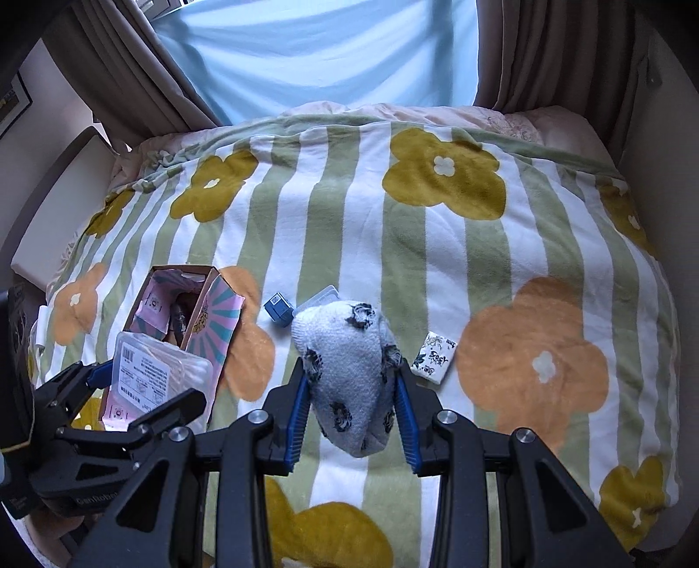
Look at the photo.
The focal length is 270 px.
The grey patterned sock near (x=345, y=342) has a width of 36 millimetres.
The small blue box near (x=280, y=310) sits 404 millimetres from the camera.
